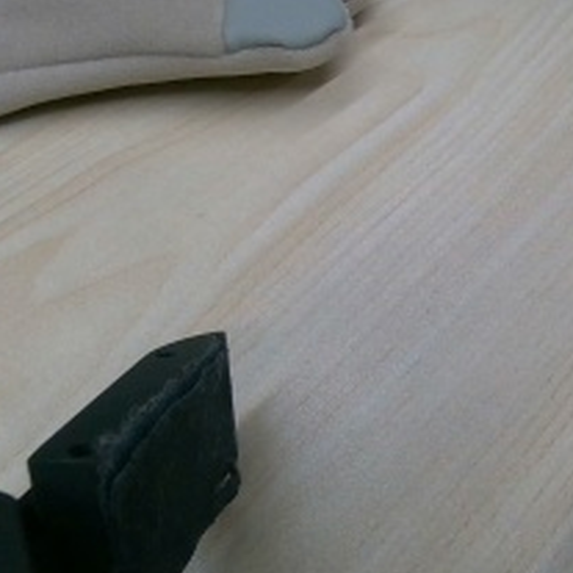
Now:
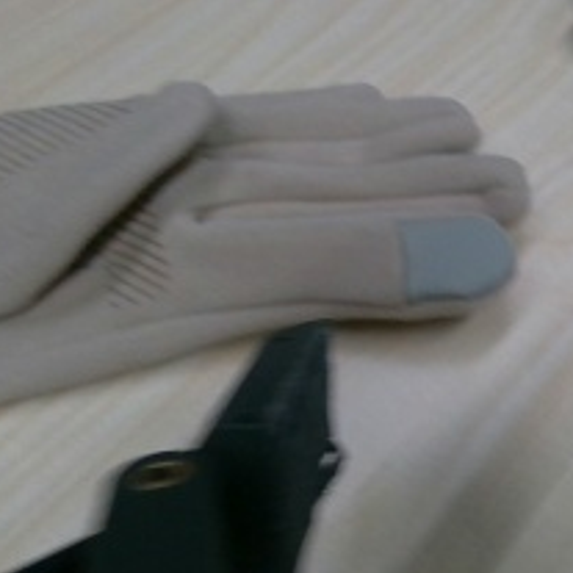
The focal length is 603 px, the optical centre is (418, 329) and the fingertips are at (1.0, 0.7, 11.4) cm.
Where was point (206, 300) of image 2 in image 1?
[24, 54]
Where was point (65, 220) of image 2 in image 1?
out of view
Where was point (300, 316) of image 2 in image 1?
[121, 73]
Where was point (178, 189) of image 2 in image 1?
out of view
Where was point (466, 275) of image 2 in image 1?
[290, 24]
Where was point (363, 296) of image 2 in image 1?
[181, 44]
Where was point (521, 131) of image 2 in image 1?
out of view
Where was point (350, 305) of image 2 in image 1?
[169, 56]
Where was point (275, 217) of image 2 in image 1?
out of view
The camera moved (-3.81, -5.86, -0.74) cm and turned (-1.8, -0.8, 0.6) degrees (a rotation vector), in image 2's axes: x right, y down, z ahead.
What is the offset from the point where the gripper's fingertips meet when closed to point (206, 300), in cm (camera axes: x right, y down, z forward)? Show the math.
Match in image 1: (24, 54)
Lens distortion: small
With the camera's turn undone = (24, 54) rotated by (1.8, 0.8, -0.6) degrees = (27, 38)
Disparity in y = 38 - 300 = -262 px
Pixels from centre = 38 - 329 = -291 px
Depth = (focal length · move down - pixels from centre · move ahead) / disparity = (603 · (-5.86) - (-291) · (-0.74)) / (-262) = (-3533.58 - 215.34) / (-262) = -3748.92 / (-262) = 14.3 cm
Right of the camera = (x - centre x) · depth / focal length = (206 - 418) · 14.3 / 603 = -5.0 cm
Down from the camera = (y - centre y) · depth / focal length = (300 - 329) · 14.3 / 603 = -0.7 cm
From the fingertips = (right, down, depth) - fingertips = (-5.0, -0.7, 14.3) - (1.0, 0.7, 11.4) = (-6.0, -1.4, 2.9) cm
Is that point where the fingertips would close? no
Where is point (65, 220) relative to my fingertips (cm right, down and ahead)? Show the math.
Match in image 1: out of view, so can't triangulate
Estimated depth ≈ 14.7 cm
Right of the camera = (x - centre x) · depth / focal length = (65 - 418) · 14.7 / 603 = -8.6 cm
Down from the camera = (y - centre y) · depth / focal length = (220 - 329) · 14.7 / 603 = -2.7 cm
From the fingertips = (right, down, depth) - fingertips = (-8.6, -2.7, 14.7) - (1.0, 0.7, 11.4) = (-9.6, -3.4, 3.3) cm
Is that point where the fingertips would close? no
